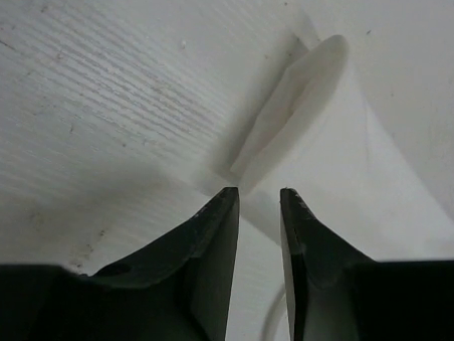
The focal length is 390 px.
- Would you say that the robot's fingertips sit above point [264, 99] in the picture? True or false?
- False.
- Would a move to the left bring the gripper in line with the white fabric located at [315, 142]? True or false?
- false
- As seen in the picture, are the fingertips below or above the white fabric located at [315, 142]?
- The fingertips appear below the white fabric located at [315, 142] in the picture.
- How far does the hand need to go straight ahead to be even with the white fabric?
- Around 55 millimetres to go.
